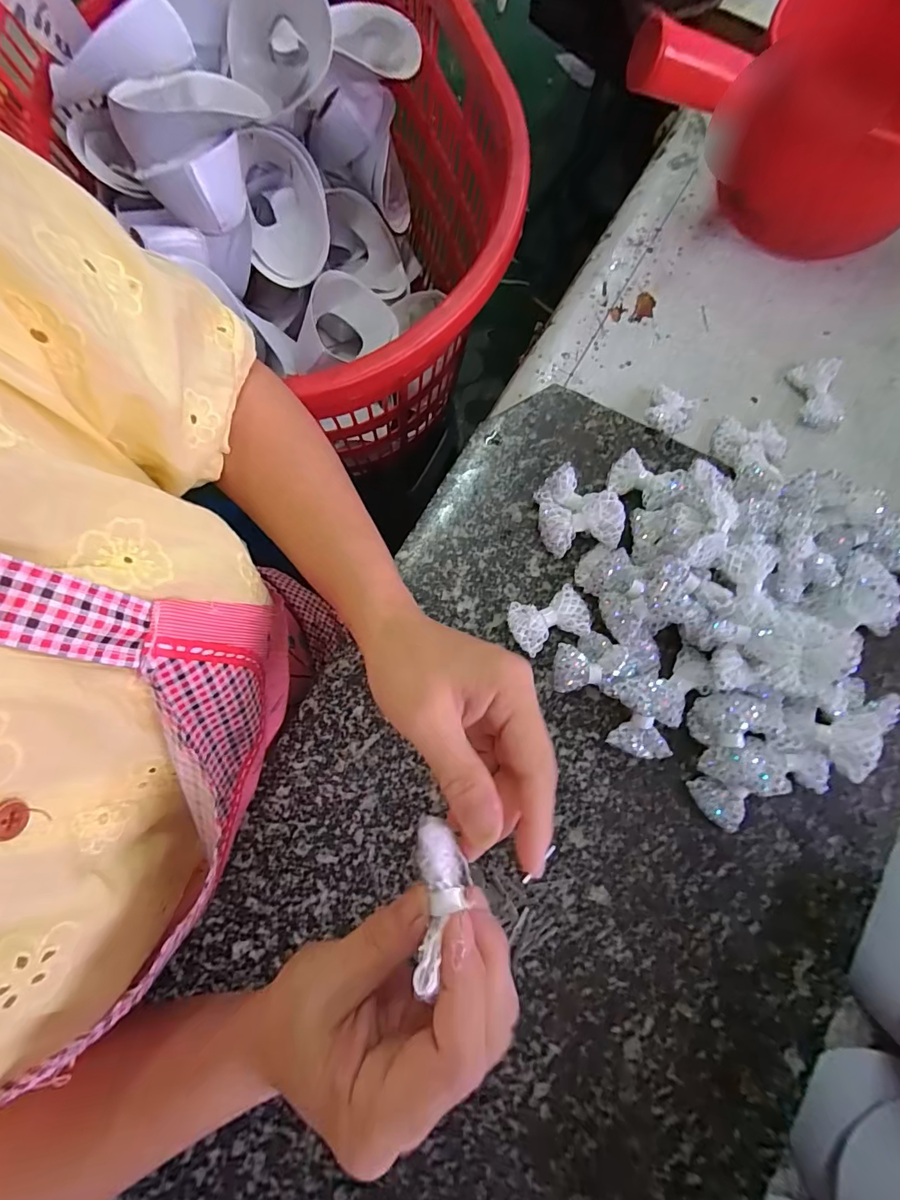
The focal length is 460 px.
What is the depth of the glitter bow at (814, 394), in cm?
37.6
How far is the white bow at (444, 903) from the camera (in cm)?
16.6
